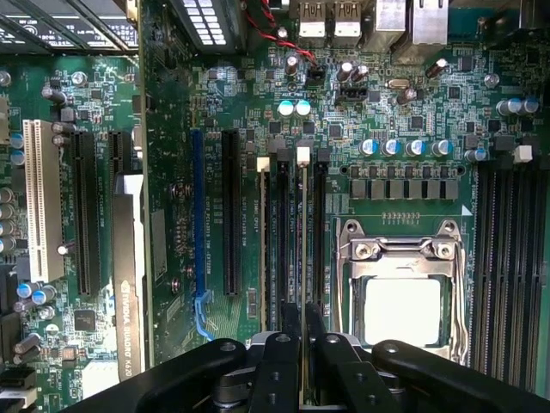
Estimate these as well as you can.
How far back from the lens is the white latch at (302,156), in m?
0.172 m
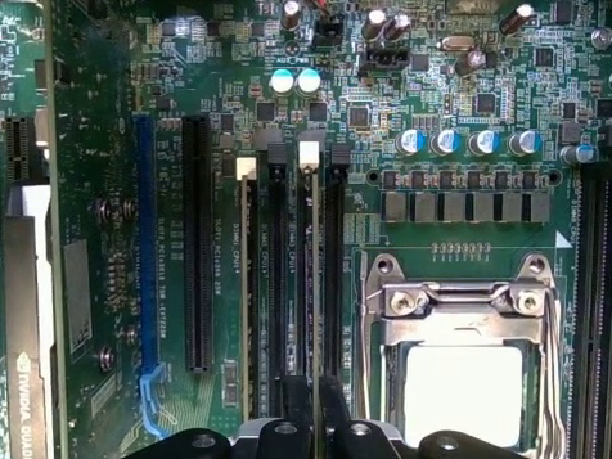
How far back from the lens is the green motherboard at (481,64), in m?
0.176 m
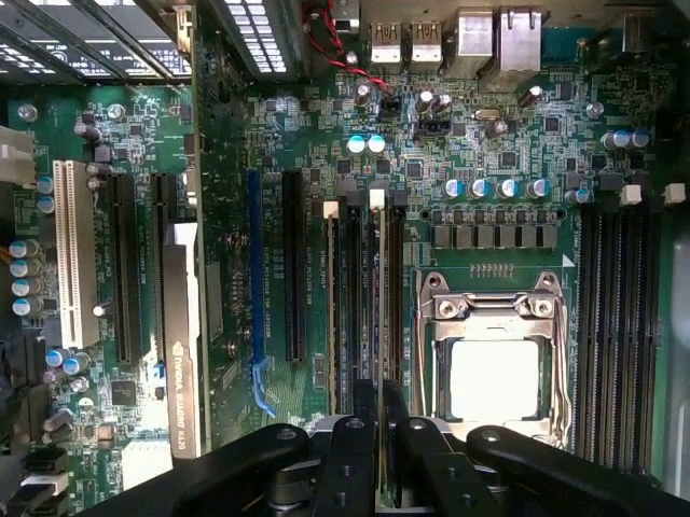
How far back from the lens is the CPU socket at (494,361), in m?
0.203 m
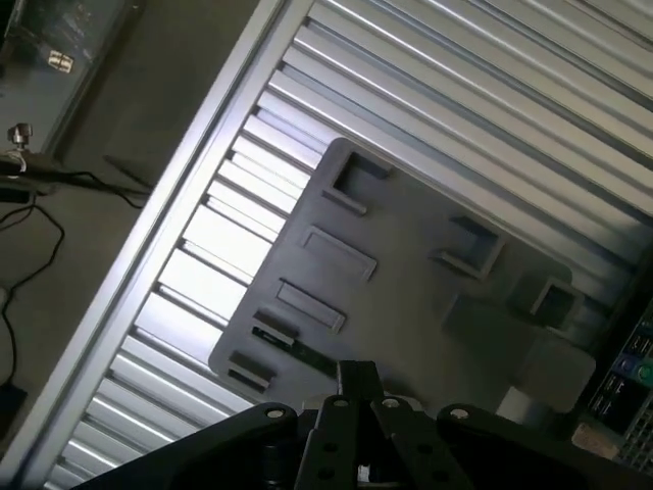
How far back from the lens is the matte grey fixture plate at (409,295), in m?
0.309 m
